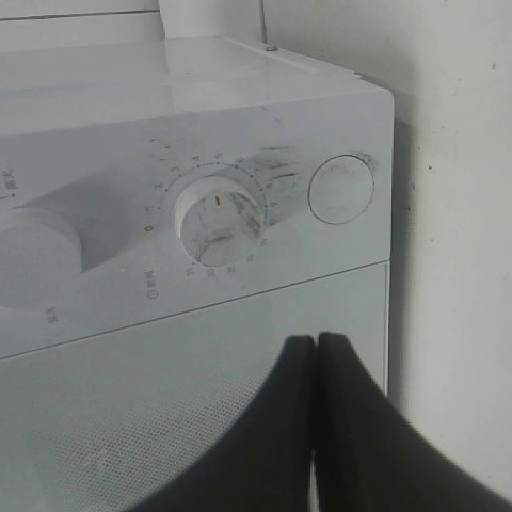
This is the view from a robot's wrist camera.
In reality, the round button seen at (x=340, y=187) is 3.5 cm wide.
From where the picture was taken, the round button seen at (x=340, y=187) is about 25.7 cm away.
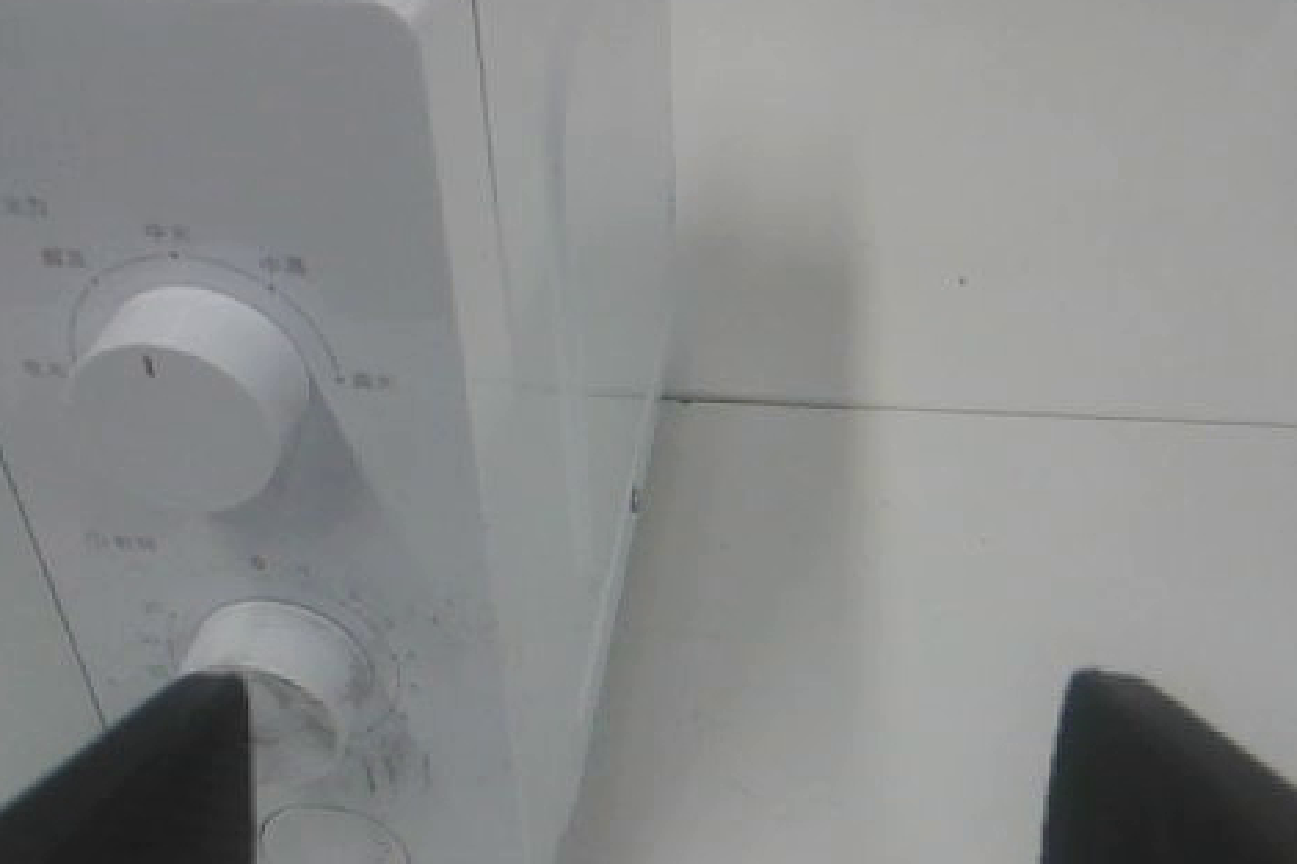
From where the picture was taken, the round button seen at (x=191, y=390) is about 22.9 cm away.
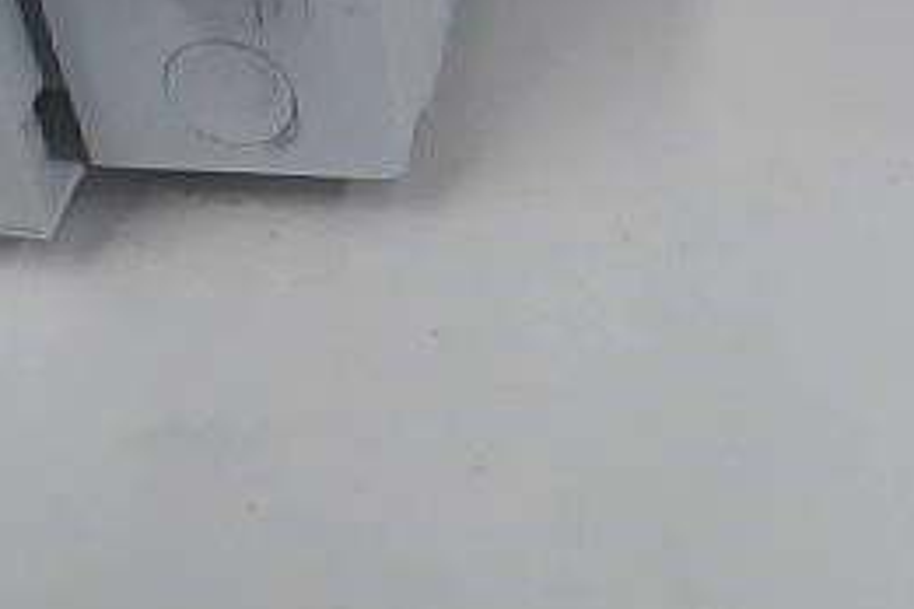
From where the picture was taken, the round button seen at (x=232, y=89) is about 48.8 cm away.
